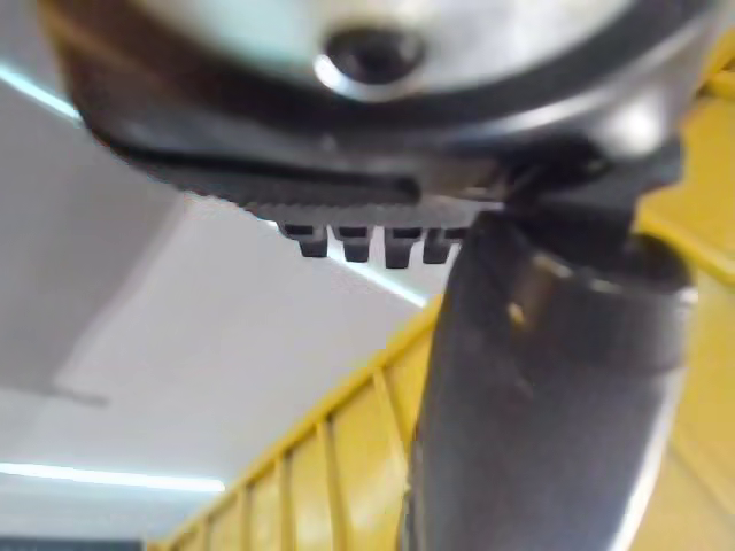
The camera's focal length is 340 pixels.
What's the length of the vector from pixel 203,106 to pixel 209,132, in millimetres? about 3mm
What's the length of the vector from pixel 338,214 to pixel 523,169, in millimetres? about 33mm
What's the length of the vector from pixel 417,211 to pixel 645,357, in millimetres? about 43mm
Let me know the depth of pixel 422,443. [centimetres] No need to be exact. about 7cm
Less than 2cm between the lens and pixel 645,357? no
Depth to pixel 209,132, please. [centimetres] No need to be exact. about 5cm
